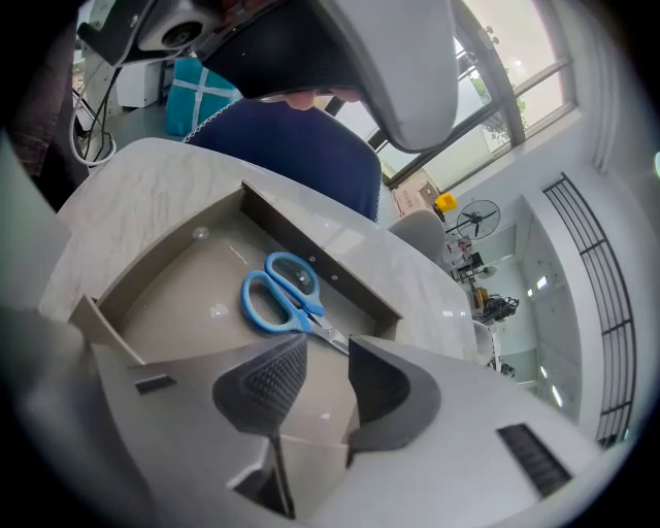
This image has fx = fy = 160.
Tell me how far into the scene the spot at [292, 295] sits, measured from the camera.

0.164 m

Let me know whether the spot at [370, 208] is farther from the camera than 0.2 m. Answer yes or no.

yes

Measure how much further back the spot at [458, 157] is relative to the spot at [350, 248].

1.591 m

